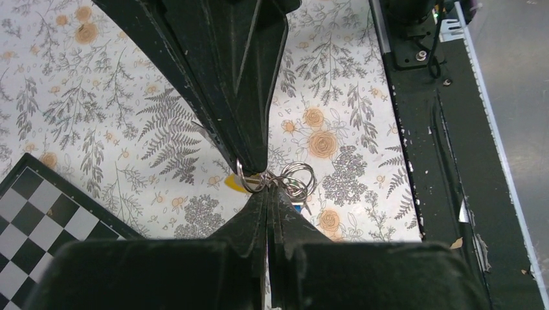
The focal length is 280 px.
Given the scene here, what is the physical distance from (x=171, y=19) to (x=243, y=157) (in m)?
0.058

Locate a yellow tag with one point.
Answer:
(234, 184)

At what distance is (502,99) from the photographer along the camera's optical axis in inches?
15.29

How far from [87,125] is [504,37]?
0.643 m

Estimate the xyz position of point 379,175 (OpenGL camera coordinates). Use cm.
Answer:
(14.1, -2.4, -38.1)

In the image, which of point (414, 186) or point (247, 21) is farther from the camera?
point (414, 186)

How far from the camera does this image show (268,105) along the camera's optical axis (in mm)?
135

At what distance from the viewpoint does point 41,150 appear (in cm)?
42.3

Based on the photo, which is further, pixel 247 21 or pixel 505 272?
pixel 505 272

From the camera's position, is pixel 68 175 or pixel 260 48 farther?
pixel 68 175

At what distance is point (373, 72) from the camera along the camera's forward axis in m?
0.413

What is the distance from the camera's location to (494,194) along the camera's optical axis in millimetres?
362

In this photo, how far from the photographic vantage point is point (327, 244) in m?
0.033

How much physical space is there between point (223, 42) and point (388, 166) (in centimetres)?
33.1

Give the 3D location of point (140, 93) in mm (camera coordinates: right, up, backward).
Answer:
(-212, 100, -432)

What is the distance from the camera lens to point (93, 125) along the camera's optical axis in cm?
42.5

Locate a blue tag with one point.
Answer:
[297,206]

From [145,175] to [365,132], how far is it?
0.323 meters

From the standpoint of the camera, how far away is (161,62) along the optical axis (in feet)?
0.347
